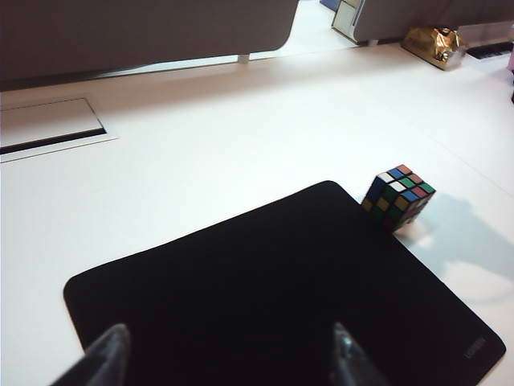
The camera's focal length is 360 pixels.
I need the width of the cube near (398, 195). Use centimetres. 7.6 centimetres
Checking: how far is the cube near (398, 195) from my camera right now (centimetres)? 44.8 centimetres
